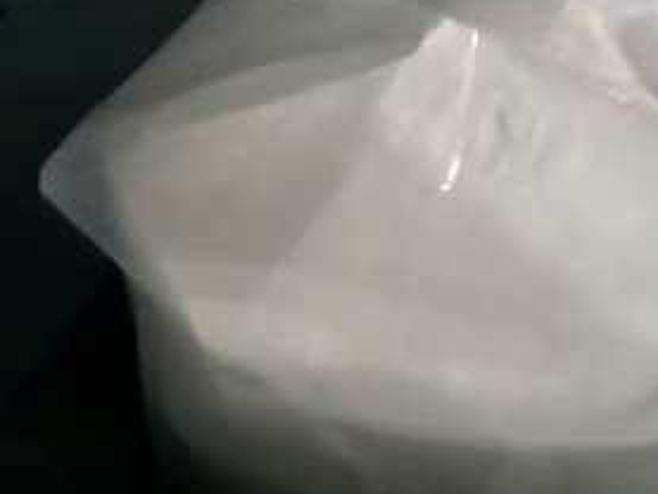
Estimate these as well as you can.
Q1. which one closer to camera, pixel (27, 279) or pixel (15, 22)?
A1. Pixel (27, 279)

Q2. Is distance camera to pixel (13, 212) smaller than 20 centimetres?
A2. No

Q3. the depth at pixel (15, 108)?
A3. Approx. 34.5 centimetres

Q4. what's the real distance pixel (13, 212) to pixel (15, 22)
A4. Approx. 11.8 centimetres

